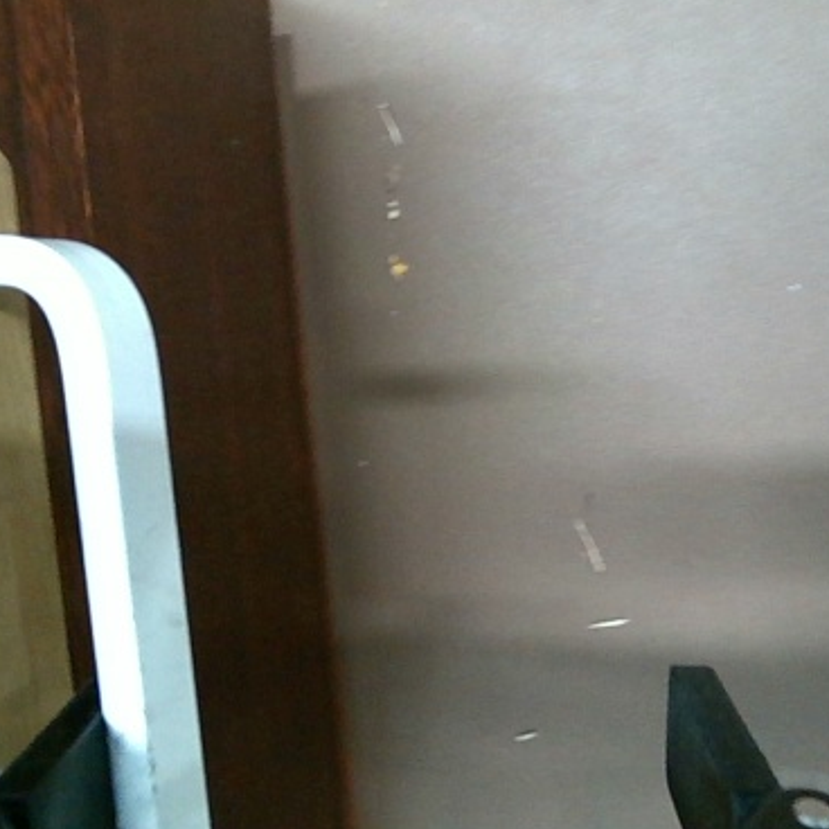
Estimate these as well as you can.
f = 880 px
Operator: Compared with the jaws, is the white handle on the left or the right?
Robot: Left, judging by the image.
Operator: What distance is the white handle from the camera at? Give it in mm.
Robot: Its depth is about 121mm.
